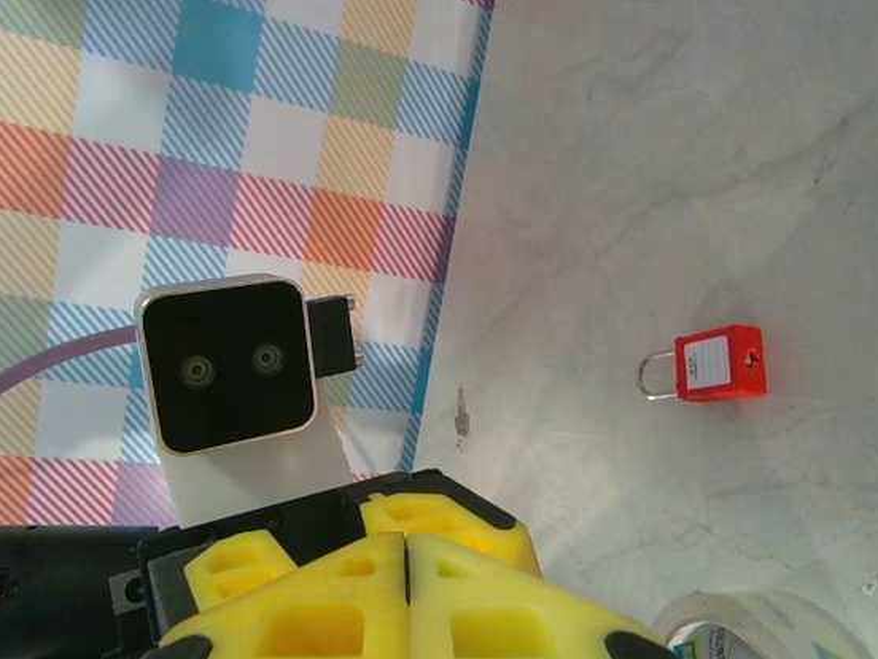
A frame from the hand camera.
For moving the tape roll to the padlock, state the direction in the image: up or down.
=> up
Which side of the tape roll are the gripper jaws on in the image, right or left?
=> left
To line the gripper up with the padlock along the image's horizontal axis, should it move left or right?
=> right
